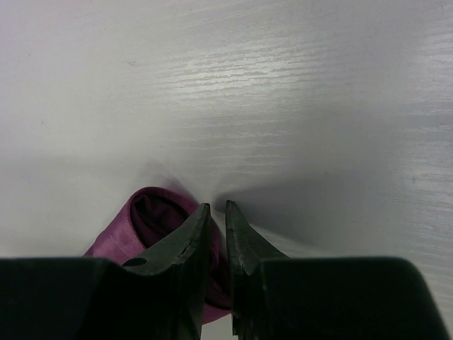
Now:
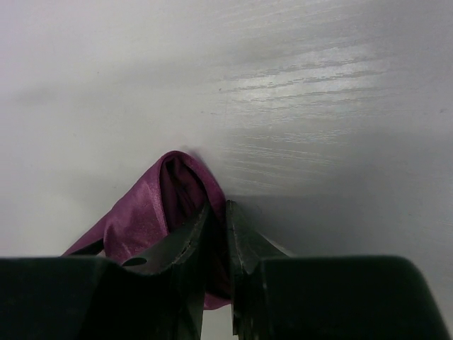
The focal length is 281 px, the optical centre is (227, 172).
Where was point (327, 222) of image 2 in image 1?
hidden
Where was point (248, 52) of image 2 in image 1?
[183, 121]
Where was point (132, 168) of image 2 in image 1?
[88, 208]
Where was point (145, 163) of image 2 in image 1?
[101, 204]
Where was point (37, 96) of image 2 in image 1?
out of view
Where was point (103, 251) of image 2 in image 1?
hidden
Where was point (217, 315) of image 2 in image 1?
hidden
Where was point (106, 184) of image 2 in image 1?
[63, 222]
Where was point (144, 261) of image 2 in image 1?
on the gripper
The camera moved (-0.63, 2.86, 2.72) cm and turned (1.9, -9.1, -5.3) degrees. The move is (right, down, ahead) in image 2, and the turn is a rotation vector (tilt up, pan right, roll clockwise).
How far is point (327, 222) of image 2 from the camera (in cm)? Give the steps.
In image 1: hidden, so can't triangulate
Depth by eye ≈ 12.0 cm
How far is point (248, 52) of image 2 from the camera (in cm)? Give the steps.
In image 1: (183, 121)
Lens distortion: small
With the camera's turn undone = (183, 121) rotated by (-1.9, 9.1, 5.3) degrees = (232, 129)
Disparity in y = 129 - 52 = 77 px
Pixels from centre = 129 - 172 = -43 px
Depth = (focal length * move down - pixels from centre * move ahead) / disparity = (281 * 2.86 - (-43) * 2.72) / 77 = (803.66 - (-116.96)) / 77 = 920.62 / 77 = 12.0 cm
